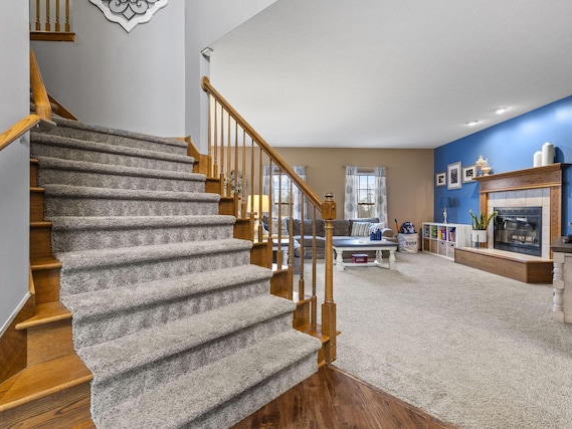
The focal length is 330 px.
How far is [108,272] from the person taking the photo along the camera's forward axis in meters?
1.69

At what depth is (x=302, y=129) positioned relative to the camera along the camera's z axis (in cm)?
649

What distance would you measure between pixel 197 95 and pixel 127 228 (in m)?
1.92

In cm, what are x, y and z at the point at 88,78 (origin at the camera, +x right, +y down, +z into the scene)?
(-211, -145, 354)

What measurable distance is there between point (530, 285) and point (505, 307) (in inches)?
54.2

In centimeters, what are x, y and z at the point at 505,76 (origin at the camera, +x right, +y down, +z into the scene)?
(263, -165, 393)

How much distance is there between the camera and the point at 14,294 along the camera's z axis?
129 centimetres

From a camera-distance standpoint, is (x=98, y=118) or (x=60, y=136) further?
(x=98, y=118)

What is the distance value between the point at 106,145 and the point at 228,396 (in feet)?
6.77

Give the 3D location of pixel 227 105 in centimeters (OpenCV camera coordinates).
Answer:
(-52, -97, 294)

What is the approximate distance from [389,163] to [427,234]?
204cm

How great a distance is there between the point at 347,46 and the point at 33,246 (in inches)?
120

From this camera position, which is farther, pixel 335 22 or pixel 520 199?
pixel 520 199

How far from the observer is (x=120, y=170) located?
2336mm

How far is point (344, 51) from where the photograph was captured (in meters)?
3.35

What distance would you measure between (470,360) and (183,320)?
1.96 m

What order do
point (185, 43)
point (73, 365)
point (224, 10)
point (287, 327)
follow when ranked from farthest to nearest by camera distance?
point (185, 43) → point (224, 10) → point (287, 327) → point (73, 365)

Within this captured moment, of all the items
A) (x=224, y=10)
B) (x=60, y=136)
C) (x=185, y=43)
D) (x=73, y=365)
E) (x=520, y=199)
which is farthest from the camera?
(x=520, y=199)

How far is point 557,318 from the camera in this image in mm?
3042

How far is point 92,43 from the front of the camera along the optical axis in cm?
354

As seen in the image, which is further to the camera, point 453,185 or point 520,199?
point 453,185

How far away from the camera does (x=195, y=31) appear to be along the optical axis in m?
3.44

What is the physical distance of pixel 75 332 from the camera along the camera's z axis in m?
1.41
